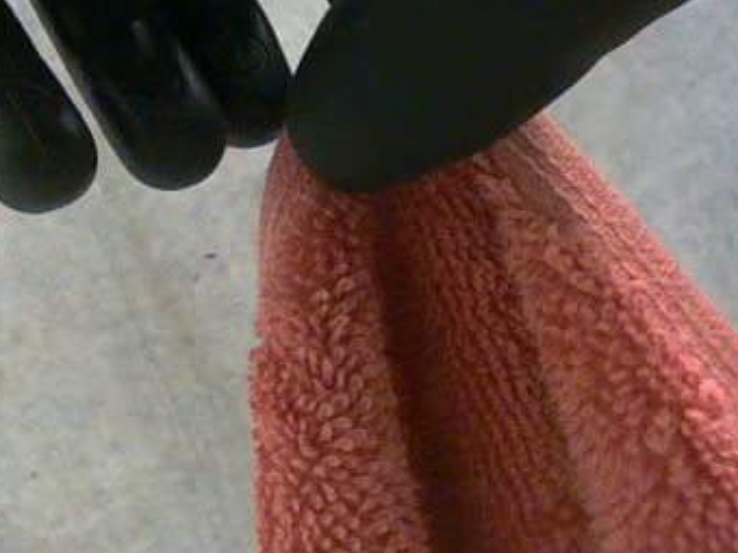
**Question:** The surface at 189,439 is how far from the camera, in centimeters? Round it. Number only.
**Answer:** 73

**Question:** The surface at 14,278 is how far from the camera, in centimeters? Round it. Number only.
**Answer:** 70

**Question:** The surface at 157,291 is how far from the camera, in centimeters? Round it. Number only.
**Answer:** 75

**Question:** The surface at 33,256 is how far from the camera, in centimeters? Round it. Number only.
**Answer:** 71

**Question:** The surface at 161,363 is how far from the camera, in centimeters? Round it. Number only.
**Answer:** 74

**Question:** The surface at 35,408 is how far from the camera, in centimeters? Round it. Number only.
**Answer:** 69

